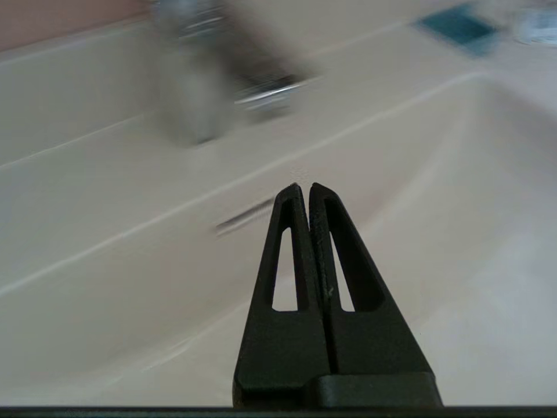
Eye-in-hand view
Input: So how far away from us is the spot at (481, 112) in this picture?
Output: 15.4 inches
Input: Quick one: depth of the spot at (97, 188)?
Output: 12.2 inches
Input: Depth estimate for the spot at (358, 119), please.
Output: 13.6 inches
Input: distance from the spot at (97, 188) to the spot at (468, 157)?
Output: 14.4 inches
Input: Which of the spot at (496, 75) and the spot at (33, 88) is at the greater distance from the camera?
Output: the spot at (496, 75)
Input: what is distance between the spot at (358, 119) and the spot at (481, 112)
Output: 5.7 inches
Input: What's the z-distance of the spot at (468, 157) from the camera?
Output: 15.9 inches
